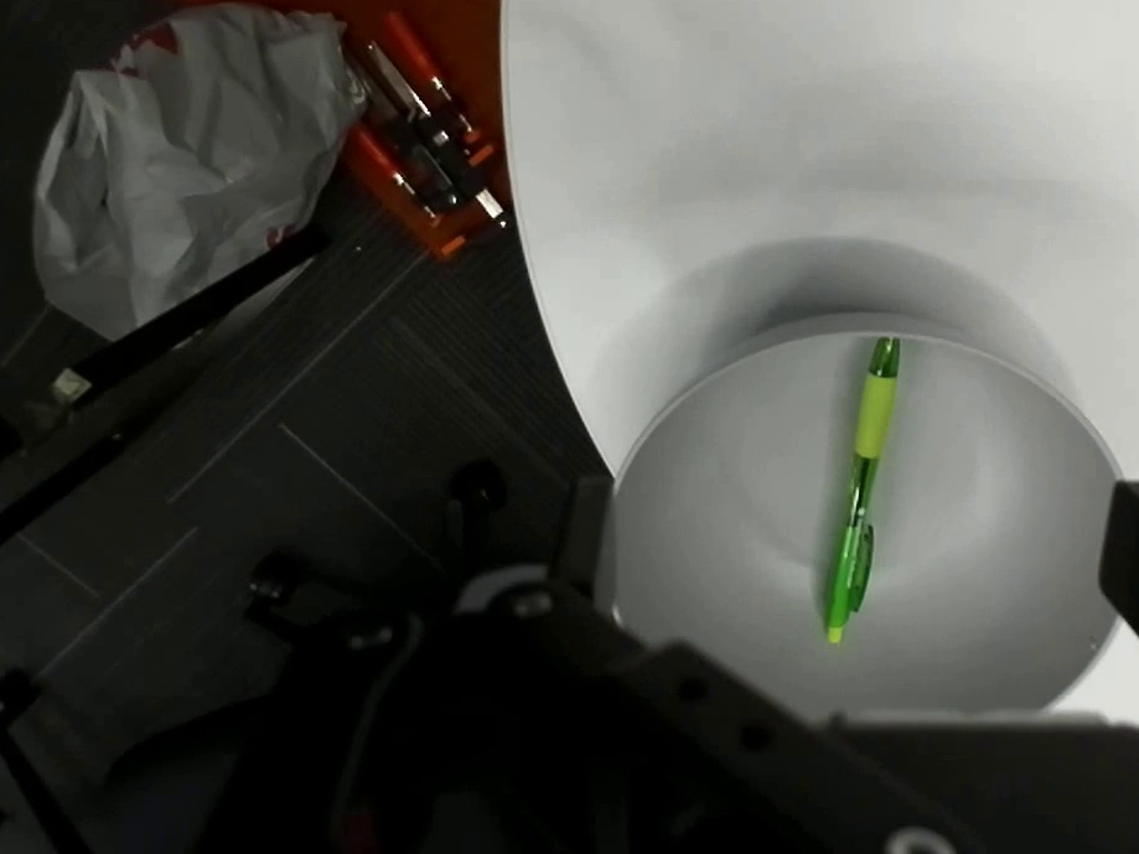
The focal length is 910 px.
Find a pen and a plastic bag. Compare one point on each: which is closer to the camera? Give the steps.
Pen: pixel (874, 422), depth ≈ 32.8 cm
Plastic bag: pixel (195, 160), depth ≈ 81.3 cm
Comparison: 32.8 < 81.3
Answer: pen
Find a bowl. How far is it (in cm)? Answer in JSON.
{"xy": [976, 495], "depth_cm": 34.3}
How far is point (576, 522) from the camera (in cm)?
13.9
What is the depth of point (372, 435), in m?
1.194
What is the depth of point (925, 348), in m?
0.325
